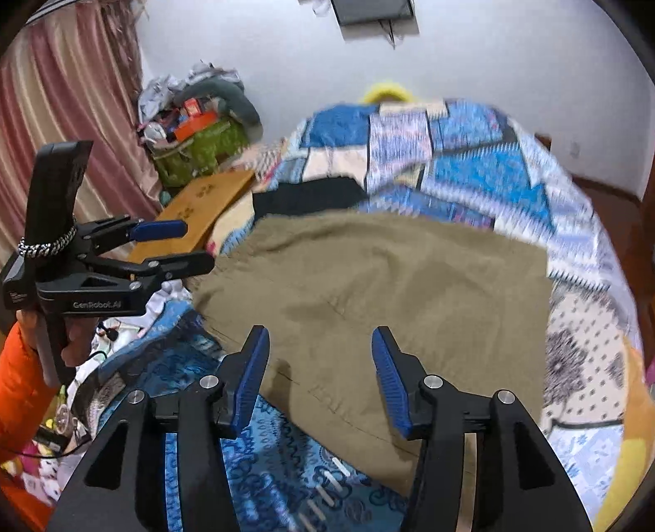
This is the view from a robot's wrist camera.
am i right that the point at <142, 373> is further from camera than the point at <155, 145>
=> no
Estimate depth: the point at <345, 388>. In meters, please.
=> Roughly 0.139 m from the viewpoint.
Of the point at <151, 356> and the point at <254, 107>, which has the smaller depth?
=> The point at <151, 356> is nearer the lens.
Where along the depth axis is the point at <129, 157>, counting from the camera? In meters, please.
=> I'd estimate 1.240 m.
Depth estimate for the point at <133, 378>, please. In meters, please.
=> 0.166 m.
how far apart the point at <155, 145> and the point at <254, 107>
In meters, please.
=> About 0.720 m, straight-line.
